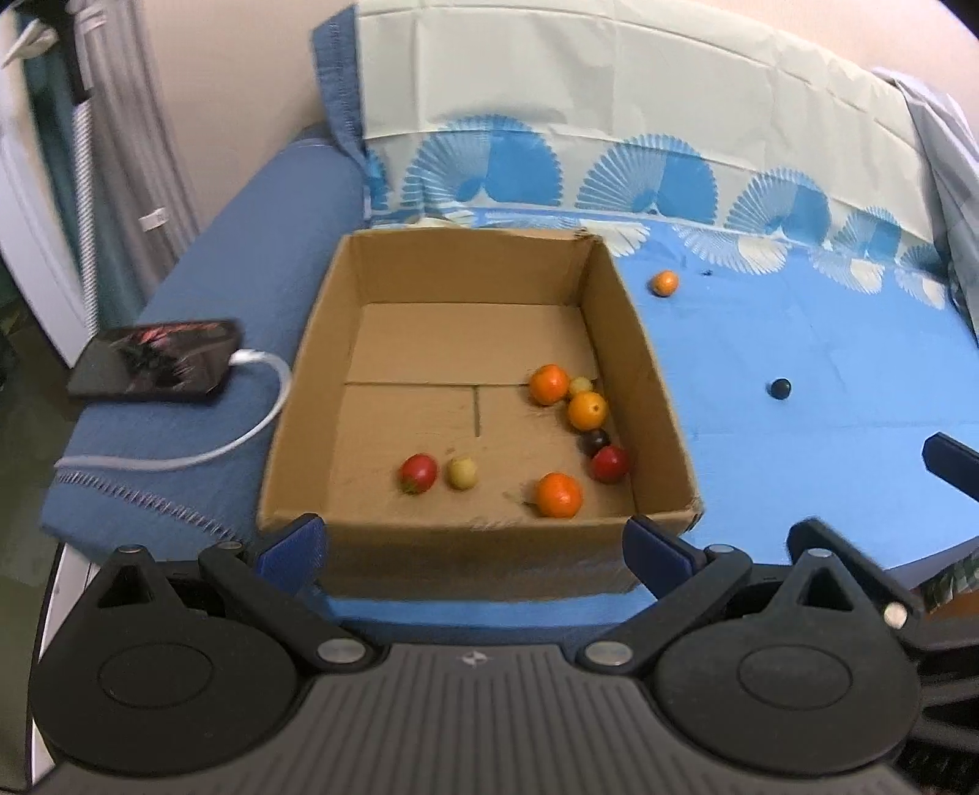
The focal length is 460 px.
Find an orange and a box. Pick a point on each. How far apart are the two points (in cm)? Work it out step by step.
Orange: at (558, 492), depth ~ 35.2 cm
Box: at (429, 329), depth ~ 52.1 cm
Difference in the image plane ~ 19.8 cm
Depth difference = 52.1 - 35.2 = 16.9 cm
Straight-line distance = sqrt(difference in the image plane**2 + depth difference**2) = sqrt(19.8**2 + 16.9**2) = 26.0 cm
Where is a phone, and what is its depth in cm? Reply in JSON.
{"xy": [161, 360], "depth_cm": 28.8}
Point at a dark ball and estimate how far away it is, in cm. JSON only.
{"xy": [780, 390], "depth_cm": 48.1}
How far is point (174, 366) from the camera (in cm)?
28.6
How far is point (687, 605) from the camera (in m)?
0.074
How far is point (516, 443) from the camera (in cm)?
42.7
